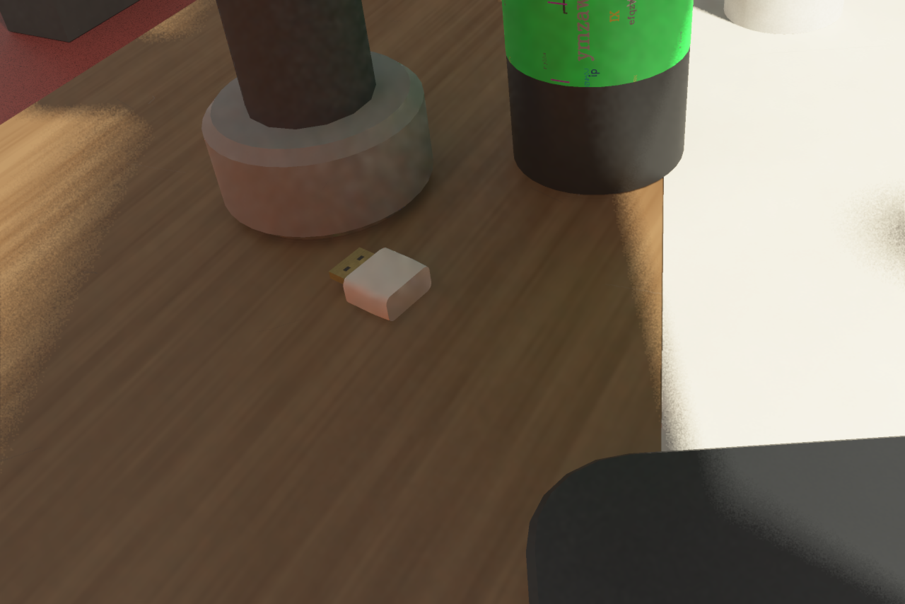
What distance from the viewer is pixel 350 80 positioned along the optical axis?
30.1 cm

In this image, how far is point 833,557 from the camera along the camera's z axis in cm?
19.6

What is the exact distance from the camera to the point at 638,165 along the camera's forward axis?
1.026 ft

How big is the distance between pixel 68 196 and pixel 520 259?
6.88 inches

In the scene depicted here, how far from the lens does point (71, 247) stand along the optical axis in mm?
329

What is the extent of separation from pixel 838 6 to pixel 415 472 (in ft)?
0.909

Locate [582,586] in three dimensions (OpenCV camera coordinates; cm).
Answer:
(2.7, 5.9, 19.7)

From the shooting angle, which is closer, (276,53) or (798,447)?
(798,447)

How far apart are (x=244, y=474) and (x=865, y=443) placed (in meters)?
0.149

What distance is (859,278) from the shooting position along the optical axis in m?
0.274

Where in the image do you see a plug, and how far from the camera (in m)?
(382,281), 0.281 m

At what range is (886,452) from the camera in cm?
21.5

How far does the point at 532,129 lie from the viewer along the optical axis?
0.315m

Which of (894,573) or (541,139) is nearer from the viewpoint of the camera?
(894,573)

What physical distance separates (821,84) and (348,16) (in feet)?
0.595

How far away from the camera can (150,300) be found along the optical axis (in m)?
0.302

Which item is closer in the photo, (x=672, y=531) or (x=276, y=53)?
(x=672, y=531)

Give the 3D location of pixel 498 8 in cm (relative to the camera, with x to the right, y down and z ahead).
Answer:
(2.1, -13.4, 43.9)
